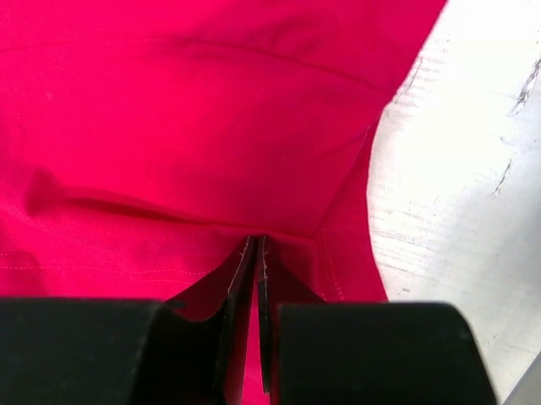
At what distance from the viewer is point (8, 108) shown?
0.141 m

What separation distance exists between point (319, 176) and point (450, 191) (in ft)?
0.172

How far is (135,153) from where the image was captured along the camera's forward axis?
0.141 metres

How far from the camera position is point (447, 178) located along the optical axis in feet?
0.424

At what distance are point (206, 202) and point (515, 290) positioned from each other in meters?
0.140

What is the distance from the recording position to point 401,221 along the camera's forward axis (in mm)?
139

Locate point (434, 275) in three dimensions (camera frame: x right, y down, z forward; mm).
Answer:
(73, 30, 146)

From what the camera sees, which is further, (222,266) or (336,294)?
(336,294)

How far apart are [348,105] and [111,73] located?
94 millimetres

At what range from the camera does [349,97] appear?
0.400ft

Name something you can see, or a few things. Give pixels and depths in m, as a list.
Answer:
- shirt (211, 109): 0.130 m

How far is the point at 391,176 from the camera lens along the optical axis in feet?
0.434

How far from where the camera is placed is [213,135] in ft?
0.438

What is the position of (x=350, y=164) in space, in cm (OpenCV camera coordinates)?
(3.1, -1.7, 13.1)

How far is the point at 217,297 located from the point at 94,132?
103 mm

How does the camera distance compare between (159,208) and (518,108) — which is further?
(159,208)

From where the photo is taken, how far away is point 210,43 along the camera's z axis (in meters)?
0.122

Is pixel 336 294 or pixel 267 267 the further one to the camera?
pixel 336 294
